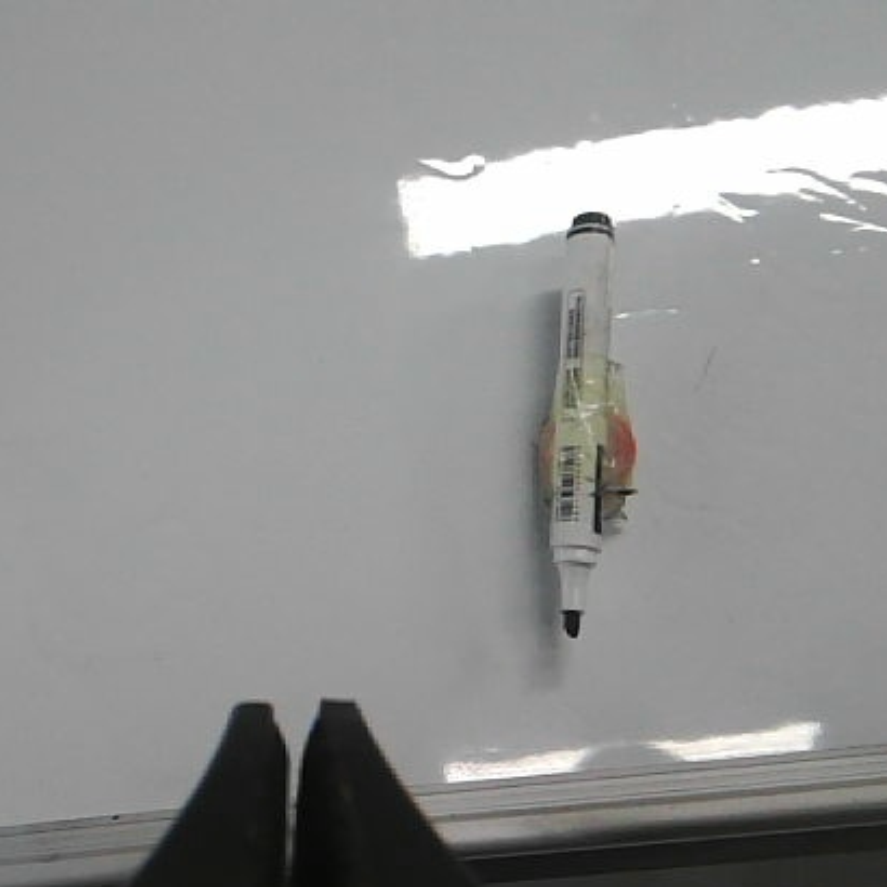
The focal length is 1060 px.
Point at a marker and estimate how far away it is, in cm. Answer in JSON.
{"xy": [589, 455], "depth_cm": 32.5}
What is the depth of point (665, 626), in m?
0.327
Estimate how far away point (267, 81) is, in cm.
40.2
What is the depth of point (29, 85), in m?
0.408
